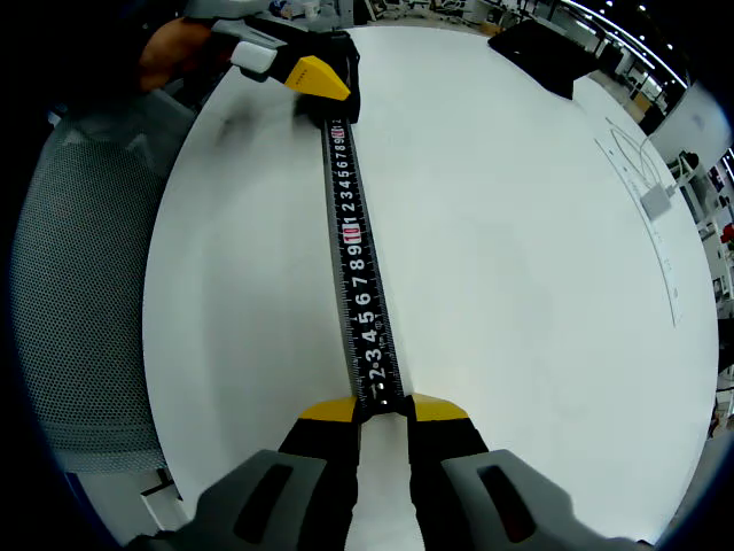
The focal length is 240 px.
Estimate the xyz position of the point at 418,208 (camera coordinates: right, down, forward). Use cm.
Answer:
(2.9, -5.1, 16.1)

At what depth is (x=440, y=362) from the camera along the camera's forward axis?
13.2cm

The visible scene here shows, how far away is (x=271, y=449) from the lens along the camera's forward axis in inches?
4.52

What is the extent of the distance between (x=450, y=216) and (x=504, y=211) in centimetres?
4.6

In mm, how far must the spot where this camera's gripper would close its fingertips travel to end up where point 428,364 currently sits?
30

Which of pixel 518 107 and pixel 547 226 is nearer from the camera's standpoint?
pixel 547 226

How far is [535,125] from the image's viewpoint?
0.660 ft

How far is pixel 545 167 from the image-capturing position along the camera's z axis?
7.06 inches

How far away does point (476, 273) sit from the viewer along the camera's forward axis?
0.147 metres

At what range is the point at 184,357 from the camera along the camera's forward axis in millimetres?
130

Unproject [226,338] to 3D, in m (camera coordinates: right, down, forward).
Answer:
(-0.098, 0.036, 0.135)

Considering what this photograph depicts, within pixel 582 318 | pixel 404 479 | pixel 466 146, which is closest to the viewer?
pixel 404 479

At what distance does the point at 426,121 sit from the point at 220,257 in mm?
213

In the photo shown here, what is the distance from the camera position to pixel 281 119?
19.6 cm

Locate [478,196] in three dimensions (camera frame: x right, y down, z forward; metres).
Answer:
(0.077, -0.065, 0.165)

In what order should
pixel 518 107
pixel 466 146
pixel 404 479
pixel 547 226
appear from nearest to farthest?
1. pixel 404 479
2. pixel 547 226
3. pixel 466 146
4. pixel 518 107

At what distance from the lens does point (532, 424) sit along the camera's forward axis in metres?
0.118

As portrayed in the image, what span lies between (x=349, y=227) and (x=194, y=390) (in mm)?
157

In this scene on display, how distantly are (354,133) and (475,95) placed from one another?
0.559 feet

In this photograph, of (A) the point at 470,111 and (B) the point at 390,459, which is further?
(A) the point at 470,111

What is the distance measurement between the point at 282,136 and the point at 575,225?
0.923 ft

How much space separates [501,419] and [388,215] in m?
0.153

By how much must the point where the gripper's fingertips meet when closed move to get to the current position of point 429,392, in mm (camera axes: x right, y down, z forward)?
(26, 1, 1)

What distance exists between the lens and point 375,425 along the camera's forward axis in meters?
0.121

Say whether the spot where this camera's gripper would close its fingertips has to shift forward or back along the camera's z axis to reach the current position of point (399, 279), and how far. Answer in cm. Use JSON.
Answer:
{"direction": "forward", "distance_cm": 2.0}

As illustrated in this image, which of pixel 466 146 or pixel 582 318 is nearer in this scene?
pixel 582 318

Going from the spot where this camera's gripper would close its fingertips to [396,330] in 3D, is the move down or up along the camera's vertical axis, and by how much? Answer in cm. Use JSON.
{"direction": "up", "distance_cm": 3.5}
